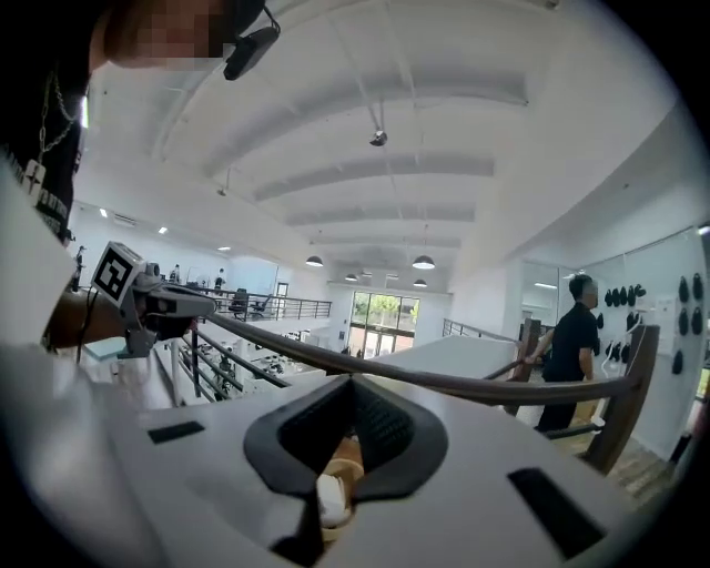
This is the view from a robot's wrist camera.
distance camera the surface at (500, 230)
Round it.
Approx. 209 cm

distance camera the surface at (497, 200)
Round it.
Approx. 209 cm

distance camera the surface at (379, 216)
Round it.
Approx. 406 cm

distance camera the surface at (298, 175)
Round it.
Approx. 306 cm

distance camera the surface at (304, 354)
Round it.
Approx. 66 cm

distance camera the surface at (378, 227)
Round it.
Approx. 476 cm

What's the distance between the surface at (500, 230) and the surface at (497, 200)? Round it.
Approx. 53 cm

